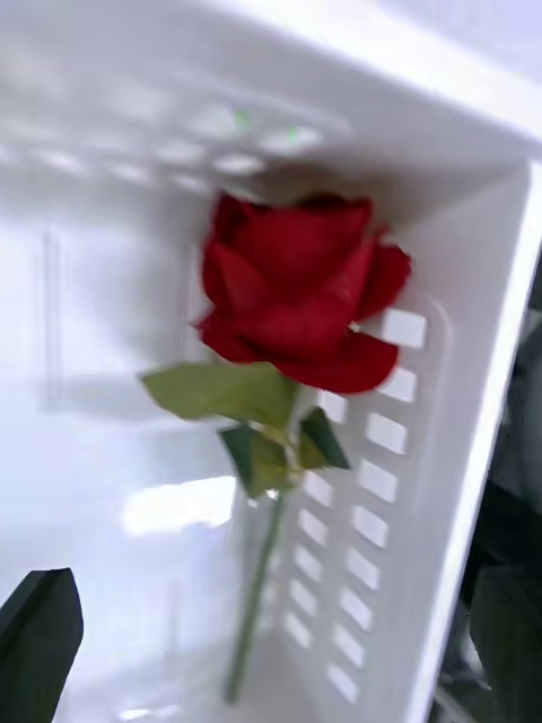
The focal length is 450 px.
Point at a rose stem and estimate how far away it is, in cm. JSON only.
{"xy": [243, 646], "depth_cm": 28.4}
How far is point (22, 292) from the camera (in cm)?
17.2
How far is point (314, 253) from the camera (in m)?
0.16
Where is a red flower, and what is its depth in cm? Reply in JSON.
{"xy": [296, 292], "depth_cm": 16.6}
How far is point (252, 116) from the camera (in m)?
0.13
